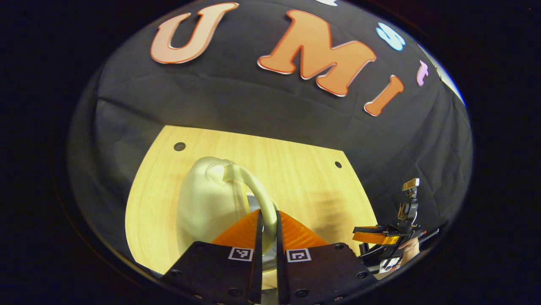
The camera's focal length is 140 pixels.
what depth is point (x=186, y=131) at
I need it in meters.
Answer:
0.580 meters
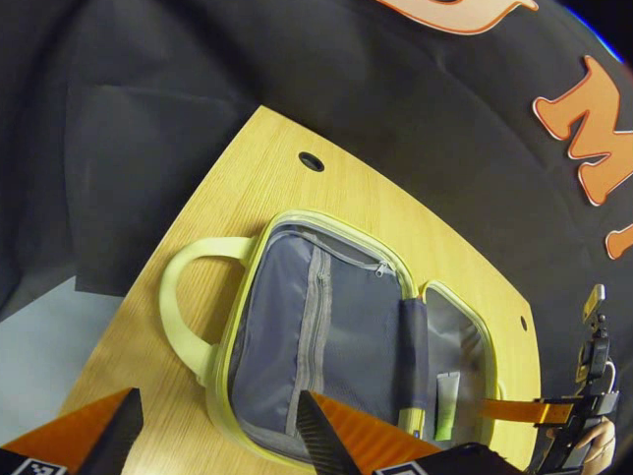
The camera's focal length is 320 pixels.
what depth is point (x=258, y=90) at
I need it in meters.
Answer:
0.604 meters
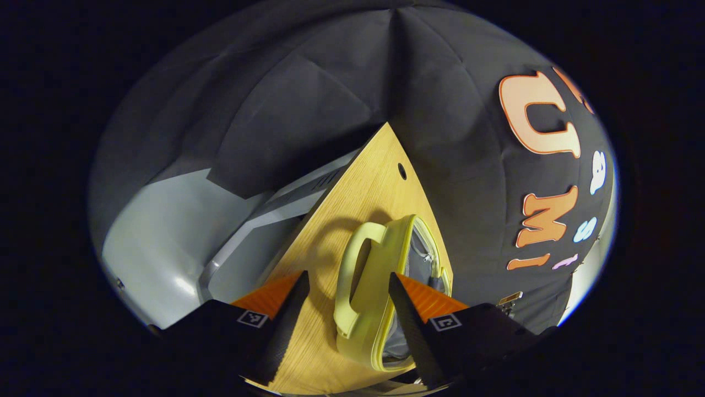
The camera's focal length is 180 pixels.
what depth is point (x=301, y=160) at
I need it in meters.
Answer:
0.675 meters
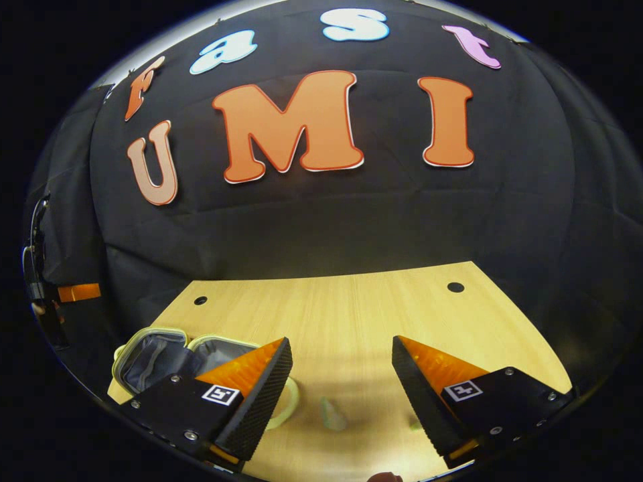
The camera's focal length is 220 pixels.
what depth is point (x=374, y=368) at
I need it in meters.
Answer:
0.341 meters
